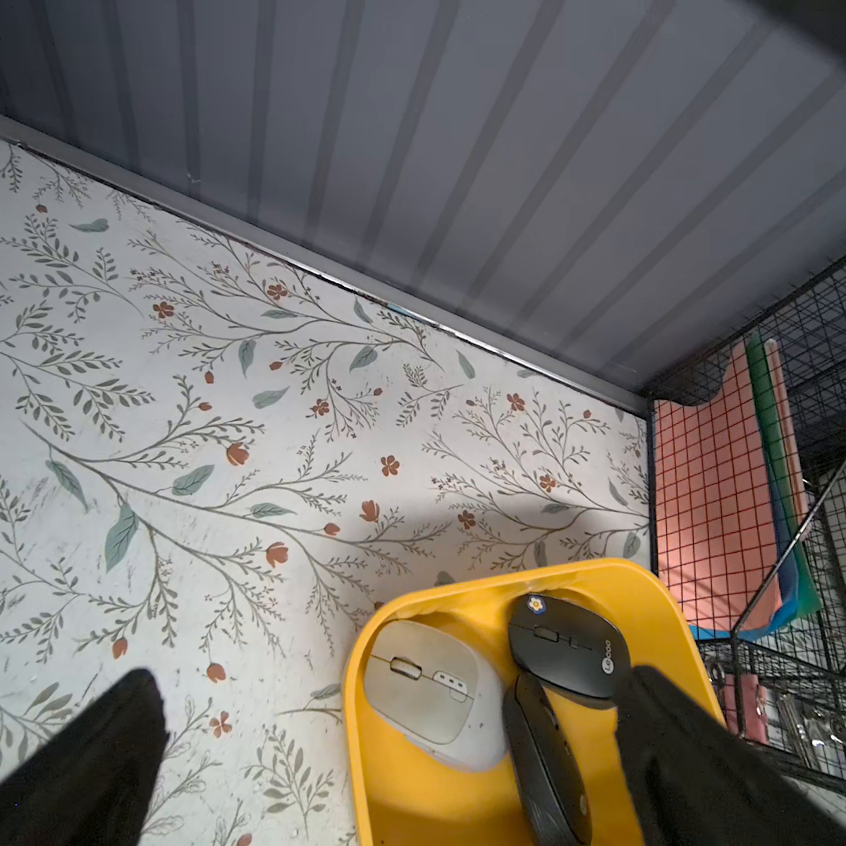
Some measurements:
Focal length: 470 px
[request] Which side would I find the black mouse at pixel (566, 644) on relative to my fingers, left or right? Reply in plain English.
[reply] I'd say right.
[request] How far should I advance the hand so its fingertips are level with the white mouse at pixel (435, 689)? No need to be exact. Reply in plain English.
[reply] Approximately 122 mm.
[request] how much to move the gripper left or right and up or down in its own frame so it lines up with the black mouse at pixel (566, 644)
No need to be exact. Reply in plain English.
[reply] The sideways and vertical offset from the gripper's axis to the black mouse at pixel (566, 644) is 126 mm right and 187 mm down.
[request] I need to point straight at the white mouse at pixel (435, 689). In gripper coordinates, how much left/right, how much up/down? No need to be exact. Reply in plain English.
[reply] The gripper should go 30 mm right and 171 mm down.
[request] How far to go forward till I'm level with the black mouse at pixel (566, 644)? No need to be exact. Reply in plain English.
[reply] 164 mm forward.
